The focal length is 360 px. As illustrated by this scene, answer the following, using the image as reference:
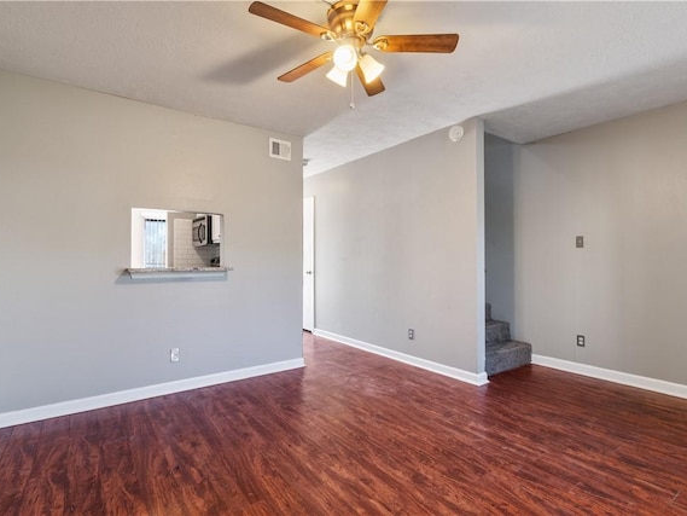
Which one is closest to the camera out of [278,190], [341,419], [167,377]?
[341,419]

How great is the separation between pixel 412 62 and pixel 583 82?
140cm

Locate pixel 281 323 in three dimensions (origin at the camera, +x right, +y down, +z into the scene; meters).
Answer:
(-0.66, 0.70, 3.84)

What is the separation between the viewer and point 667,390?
126 inches

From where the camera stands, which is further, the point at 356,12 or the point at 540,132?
the point at 540,132

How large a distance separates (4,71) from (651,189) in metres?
5.31

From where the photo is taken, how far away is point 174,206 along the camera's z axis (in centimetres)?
320

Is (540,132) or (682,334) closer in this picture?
(682,334)

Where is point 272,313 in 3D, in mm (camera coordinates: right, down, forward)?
(-755, 587, 3780)

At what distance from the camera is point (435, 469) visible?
203 centimetres

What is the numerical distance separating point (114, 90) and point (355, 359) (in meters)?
3.51

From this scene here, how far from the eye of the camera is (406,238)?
13.8ft

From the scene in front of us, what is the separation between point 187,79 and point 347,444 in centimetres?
282

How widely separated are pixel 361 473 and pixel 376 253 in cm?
292

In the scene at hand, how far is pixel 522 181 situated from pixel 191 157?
3615 mm

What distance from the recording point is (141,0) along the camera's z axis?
72.4 inches

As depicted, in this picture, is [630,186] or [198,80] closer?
[198,80]

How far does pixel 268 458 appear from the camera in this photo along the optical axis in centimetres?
213

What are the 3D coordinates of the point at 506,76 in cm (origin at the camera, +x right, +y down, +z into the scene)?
(119, -133, 265)

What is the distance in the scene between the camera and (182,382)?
3226mm

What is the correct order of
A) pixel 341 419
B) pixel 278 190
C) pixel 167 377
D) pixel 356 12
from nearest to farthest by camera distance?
pixel 356 12, pixel 341 419, pixel 167 377, pixel 278 190

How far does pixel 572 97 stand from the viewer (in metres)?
3.01

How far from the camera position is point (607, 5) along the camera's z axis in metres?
1.90
